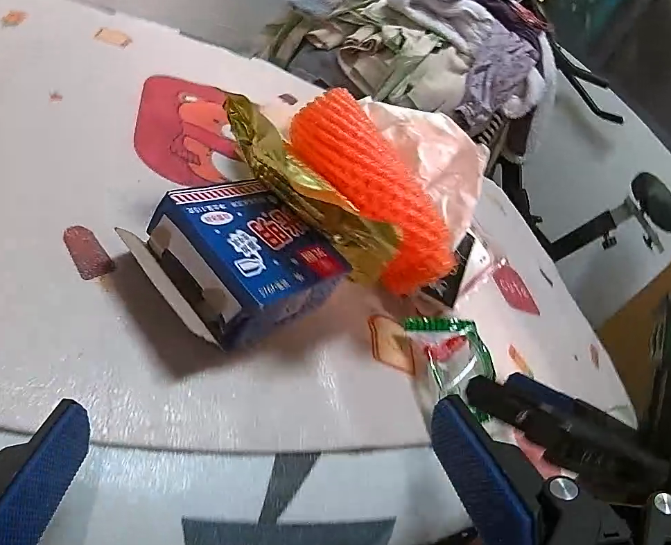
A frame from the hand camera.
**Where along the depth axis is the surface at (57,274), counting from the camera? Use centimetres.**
approximately 17.4 centimetres

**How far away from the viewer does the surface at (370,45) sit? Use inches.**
approximately 35.0 inches

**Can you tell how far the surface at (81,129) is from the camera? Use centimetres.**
approximately 24.7 centimetres

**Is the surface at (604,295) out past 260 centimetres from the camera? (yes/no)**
no

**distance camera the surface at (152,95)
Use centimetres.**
approximately 32.7 centimetres

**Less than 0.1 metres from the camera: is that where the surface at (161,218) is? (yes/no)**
no

